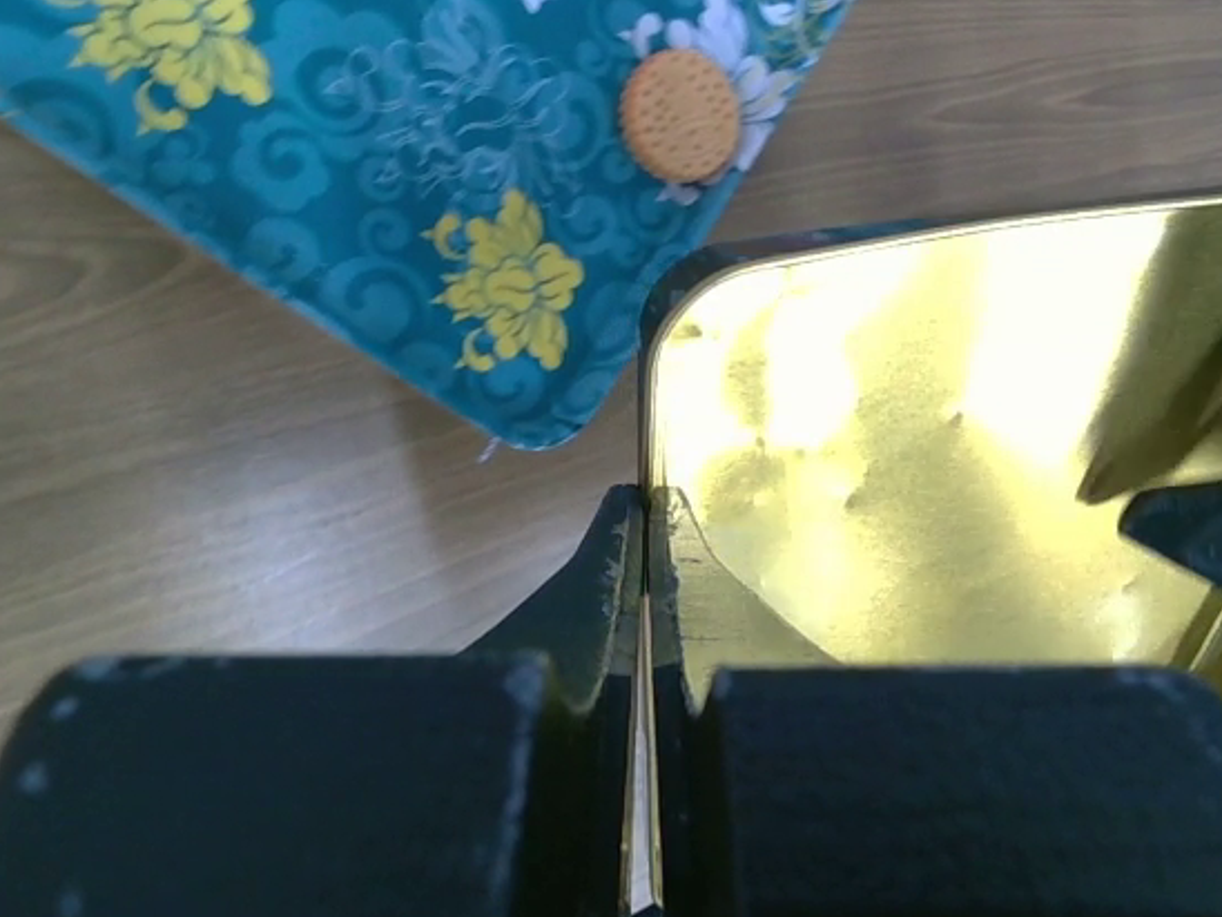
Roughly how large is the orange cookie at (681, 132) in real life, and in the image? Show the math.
Actual size ≈ 4.8 cm
Endpoints: (681, 50), (681, 184)
Size in pixels = 184 - 50 = 134 px
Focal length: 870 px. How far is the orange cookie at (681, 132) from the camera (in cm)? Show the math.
Depth = focal length · actual size / size in pixels = 870 · 4.8 / 134 = 31.2 cm
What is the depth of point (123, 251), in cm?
25.3
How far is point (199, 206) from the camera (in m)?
0.258
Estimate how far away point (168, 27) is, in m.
0.249
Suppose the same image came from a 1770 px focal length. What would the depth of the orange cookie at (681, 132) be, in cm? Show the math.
Depth = focal length · actual size / size in pixels = 1770 · 4.8 / 134 = 63.4 cm
